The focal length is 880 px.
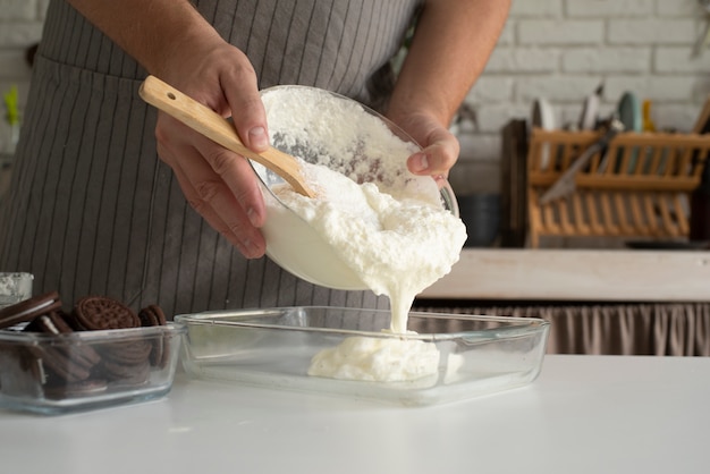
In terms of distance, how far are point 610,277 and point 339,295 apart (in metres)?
0.71

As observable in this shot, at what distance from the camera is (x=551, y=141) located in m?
1.69

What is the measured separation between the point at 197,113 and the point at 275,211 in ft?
0.30

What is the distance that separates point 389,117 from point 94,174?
0.97 feet

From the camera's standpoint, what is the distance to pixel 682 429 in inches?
19.1

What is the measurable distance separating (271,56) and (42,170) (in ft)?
0.88

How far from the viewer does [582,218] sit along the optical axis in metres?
1.82

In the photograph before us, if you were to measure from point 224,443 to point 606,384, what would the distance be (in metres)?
0.30

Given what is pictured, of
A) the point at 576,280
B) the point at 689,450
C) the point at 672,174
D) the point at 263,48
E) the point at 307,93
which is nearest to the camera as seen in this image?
the point at 689,450

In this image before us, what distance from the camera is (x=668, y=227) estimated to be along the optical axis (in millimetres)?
1791

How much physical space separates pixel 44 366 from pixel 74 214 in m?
0.42

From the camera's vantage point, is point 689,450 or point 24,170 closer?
point 689,450

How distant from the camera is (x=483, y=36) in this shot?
0.94m

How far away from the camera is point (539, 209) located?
1780 millimetres

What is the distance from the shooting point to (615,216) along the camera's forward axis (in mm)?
1931

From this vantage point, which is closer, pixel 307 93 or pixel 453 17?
pixel 307 93

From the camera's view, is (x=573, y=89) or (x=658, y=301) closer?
(x=658, y=301)

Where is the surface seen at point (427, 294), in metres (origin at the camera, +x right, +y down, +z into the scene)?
(0.12, 0.09, 1.46)

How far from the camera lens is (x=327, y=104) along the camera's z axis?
28.0 inches

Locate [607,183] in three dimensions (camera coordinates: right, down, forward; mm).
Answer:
(504, -108, 1760)

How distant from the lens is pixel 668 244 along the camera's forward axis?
1546 millimetres

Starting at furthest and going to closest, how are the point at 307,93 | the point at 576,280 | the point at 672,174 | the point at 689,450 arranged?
the point at 672,174 → the point at 576,280 → the point at 307,93 → the point at 689,450

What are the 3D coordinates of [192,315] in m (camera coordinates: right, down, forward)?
(-0.12, 0.06, 0.63)
